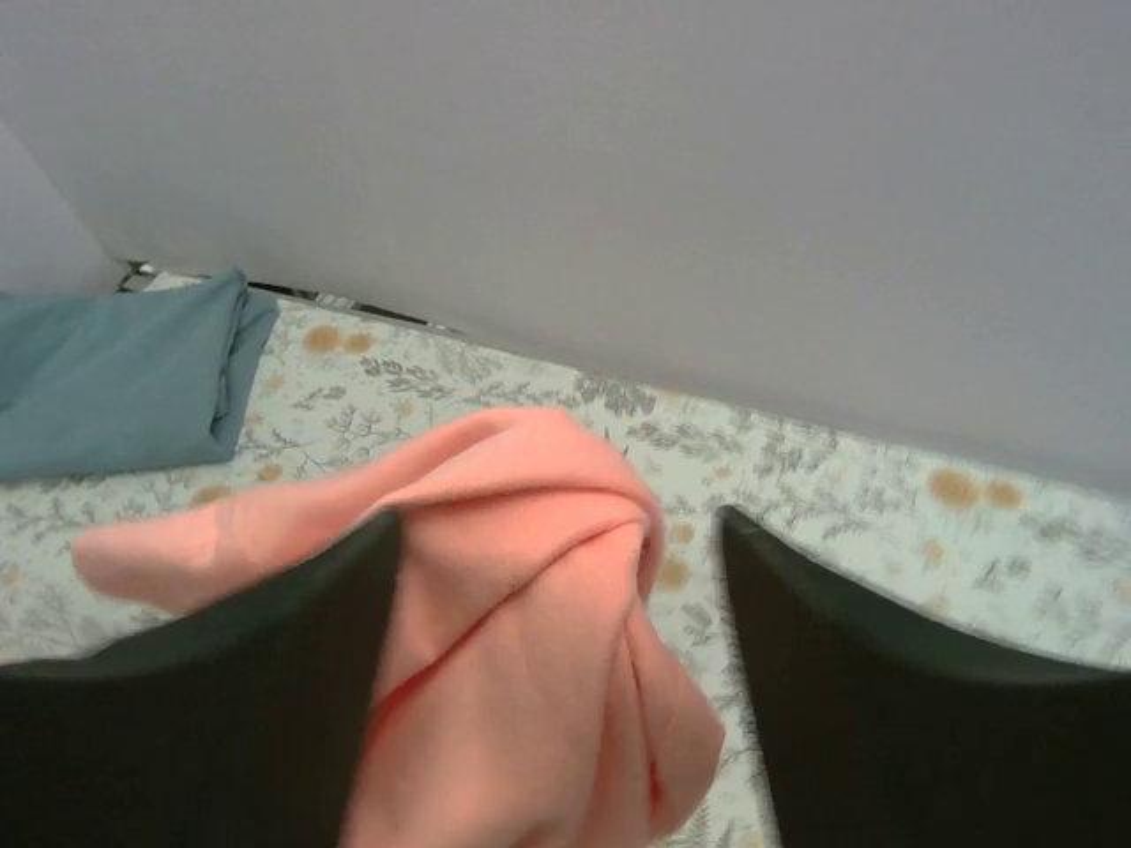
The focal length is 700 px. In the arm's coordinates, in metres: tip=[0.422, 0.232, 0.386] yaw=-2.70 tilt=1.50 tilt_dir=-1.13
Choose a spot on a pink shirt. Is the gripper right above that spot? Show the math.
Pink shirt: pixel (515, 656)
Where the gripper would land: (559, 520)
Offset right in the image ≈ -0.009 m
Offset up in the image ≈ -0.028 m
Image right, in the arm's axes = (cos(yaw), sin(yaw)) = (cos(-2.70), sin(-2.70)) = (-0.904, -0.427)
Image up, in the arm's axes = (-sin(yaw), cos(yaw)) = (0.427, -0.904)
Move = offset right · image right + offset up · image up = -0.009 · (-0.904, -0.427) + (-0.028) · (0.427, -0.904) = (-0.004, 0.029) m
Goal = tip + move = (0.422, 0.232) + (-0.004, 0.029) = (0.418, 0.261) m
Distance to move = √((-0.004)² + 0.029²) = 0.029 m
Lined up (within 0.02 m)? 0.029 ≥ 0.02, so no
